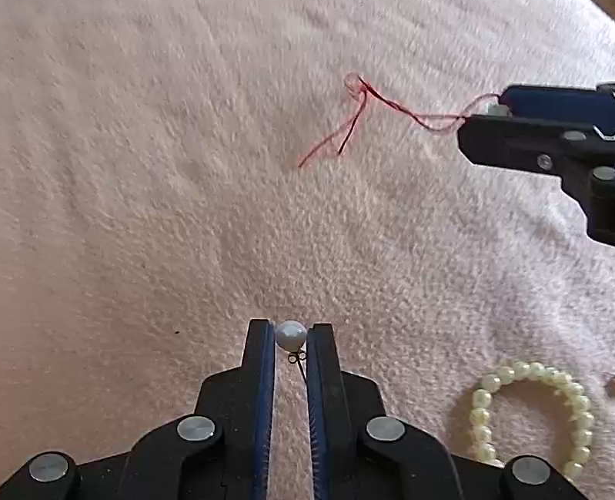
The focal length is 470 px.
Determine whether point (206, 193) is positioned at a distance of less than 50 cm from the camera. Yes
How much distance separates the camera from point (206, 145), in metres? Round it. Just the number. 0.22
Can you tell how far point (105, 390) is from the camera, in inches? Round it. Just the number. 6
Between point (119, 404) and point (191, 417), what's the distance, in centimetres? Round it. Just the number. 9
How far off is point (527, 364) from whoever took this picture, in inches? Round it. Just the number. 7
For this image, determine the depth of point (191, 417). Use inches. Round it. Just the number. 3
